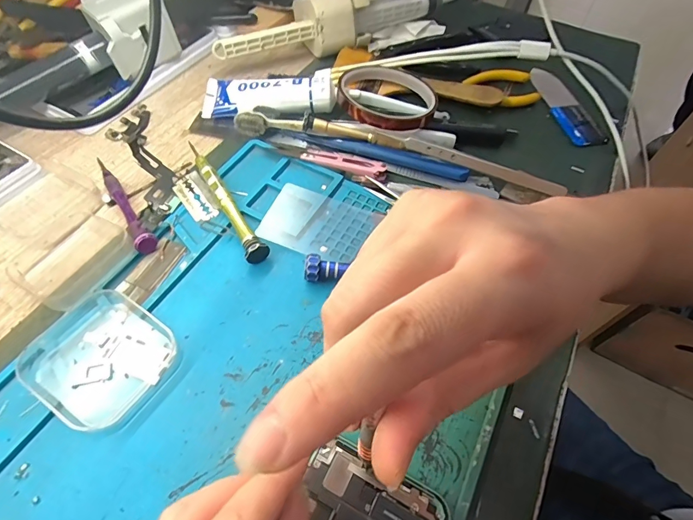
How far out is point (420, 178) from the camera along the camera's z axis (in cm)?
31.8

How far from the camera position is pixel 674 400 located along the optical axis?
98.4 centimetres

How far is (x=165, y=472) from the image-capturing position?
0.197 meters

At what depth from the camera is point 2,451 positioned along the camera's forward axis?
19.8 cm

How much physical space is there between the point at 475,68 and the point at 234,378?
363 mm

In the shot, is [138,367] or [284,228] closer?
[138,367]

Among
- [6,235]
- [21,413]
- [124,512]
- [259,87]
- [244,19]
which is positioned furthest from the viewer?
[244,19]

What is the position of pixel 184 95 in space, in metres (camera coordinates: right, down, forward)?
(-0.153, -0.156, 0.374)

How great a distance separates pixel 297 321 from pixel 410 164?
0.160 metres

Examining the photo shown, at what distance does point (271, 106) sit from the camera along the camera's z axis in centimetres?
34.1

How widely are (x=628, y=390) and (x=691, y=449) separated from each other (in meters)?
0.175

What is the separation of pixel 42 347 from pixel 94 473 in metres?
0.078

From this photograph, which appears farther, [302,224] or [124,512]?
[302,224]

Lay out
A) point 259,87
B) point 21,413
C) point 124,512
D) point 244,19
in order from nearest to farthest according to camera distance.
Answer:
point 124,512
point 21,413
point 259,87
point 244,19

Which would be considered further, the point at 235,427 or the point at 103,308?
the point at 103,308

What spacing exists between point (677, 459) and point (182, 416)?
124.2cm

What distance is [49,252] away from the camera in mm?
271

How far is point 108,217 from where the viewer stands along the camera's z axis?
28.9cm

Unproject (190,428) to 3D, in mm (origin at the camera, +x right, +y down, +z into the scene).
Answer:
(-82, 89, 209)

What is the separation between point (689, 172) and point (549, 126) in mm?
818

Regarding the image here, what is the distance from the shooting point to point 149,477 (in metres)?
0.195

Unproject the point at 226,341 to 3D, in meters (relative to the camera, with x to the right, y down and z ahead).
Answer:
(-0.072, 0.049, 0.235)

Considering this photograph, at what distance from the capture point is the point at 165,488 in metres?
0.193
